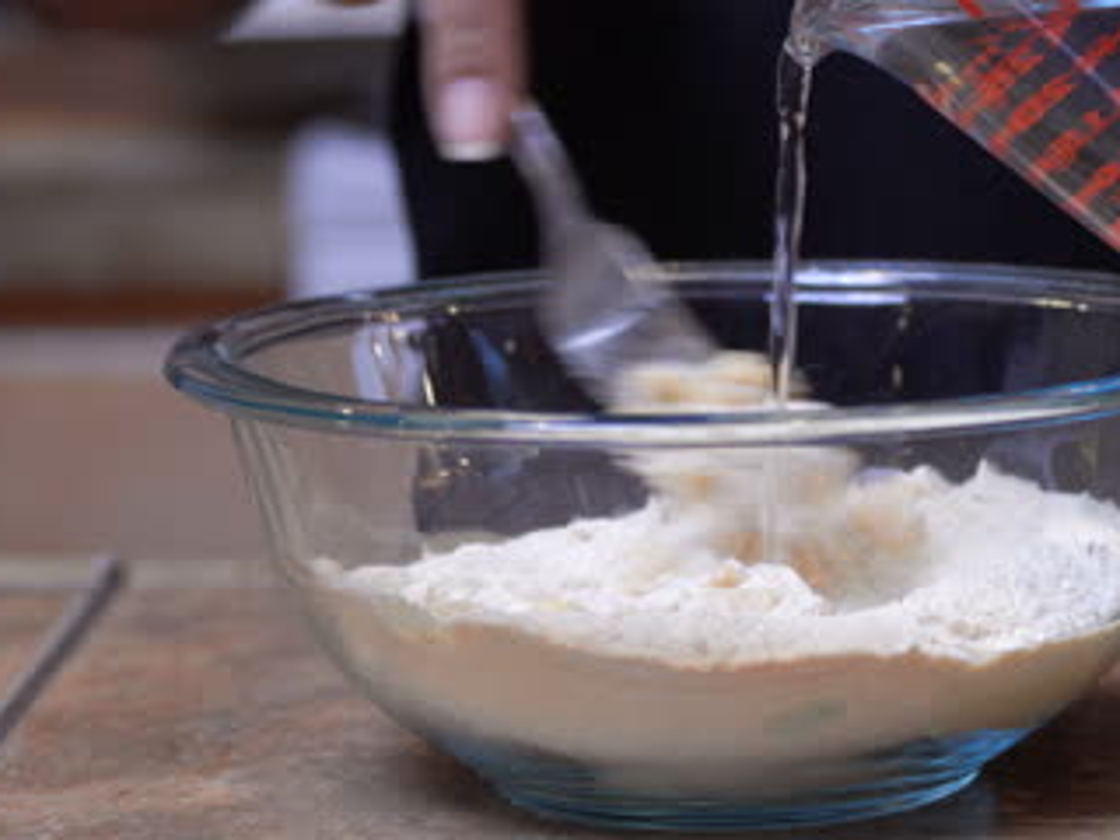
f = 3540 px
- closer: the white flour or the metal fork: The white flour
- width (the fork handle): 1.2 cm
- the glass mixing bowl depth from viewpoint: 76.6 cm
